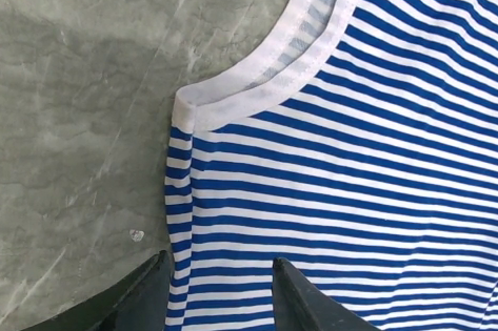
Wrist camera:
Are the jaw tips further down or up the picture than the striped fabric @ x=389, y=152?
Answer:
down
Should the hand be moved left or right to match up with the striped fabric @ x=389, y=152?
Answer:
right
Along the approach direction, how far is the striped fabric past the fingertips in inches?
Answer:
about 4.8 inches
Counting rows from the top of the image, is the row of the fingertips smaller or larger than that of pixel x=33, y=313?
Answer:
smaller
